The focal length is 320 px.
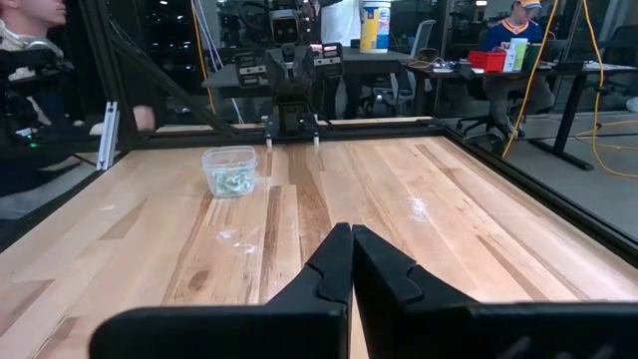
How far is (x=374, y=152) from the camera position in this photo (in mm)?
690

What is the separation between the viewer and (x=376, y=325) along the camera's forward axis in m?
0.074

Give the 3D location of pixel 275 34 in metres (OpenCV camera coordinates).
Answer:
(-0.082, -0.247, 0.543)

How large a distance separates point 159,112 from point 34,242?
1.534ft

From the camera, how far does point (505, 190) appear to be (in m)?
0.517

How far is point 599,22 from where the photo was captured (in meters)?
3.282

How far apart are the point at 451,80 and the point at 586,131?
1.908 metres

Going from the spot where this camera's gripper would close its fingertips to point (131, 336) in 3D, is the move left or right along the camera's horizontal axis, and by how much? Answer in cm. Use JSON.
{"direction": "left", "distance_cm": 3.2}

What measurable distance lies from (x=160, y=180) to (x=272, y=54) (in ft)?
0.964

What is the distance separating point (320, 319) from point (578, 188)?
2.800 meters

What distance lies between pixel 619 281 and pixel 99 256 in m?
0.574

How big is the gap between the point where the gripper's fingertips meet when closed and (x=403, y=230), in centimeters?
33.0

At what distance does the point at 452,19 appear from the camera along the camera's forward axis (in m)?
3.148

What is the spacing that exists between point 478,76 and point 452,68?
19.0cm

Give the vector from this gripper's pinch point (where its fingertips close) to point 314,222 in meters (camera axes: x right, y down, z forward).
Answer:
(-0.023, 0.038, 0.333)

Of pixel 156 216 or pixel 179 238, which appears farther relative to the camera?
pixel 156 216

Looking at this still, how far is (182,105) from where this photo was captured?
74.8cm

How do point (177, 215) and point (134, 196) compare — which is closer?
point (177, 215)

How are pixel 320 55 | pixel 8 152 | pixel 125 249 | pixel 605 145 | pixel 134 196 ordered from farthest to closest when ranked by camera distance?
pixel 605 145 → pixel 8 152 → pixel 320 55 → pixel 134 196 → pixel 125 249

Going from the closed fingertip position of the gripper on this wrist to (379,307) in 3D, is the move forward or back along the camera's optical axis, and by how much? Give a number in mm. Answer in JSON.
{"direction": "back", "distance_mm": 38}

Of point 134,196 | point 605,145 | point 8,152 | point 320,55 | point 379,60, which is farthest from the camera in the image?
point 605,145

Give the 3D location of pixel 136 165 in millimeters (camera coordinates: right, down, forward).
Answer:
(-374, -32, 639)

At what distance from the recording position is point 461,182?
0.547m

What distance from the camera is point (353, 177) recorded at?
1.885 feet

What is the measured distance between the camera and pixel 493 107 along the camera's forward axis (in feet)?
8.727

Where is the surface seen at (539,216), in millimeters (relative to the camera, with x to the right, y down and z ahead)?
(299, 50, 445)

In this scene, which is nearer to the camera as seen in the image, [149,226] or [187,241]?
[187,241]
